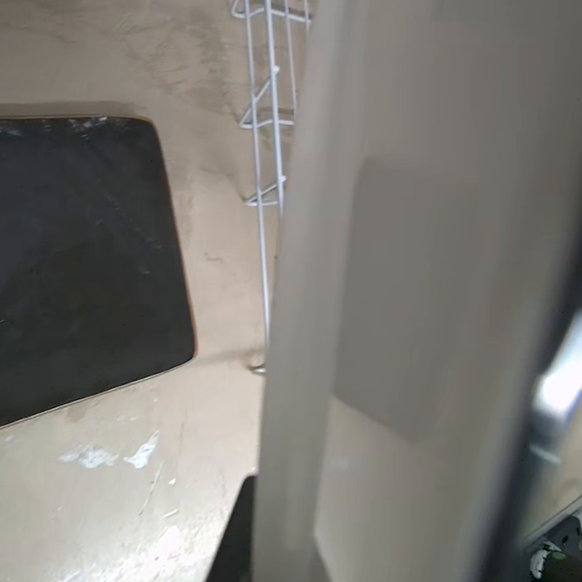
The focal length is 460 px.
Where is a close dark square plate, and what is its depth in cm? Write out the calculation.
Location: (20, 248)
Opposite edges: (2, 120), (40, 411)
Apparent size = √((40 - 2)² + (411 - 120)²) = 293 px
True size ≈ 20.2 cm
Depth = focal length · true size / apparent size = 460 · 20.2 / 293 = 31.7 cm
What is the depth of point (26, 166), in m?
0.343
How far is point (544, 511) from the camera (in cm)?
9.2
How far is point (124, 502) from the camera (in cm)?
35.9
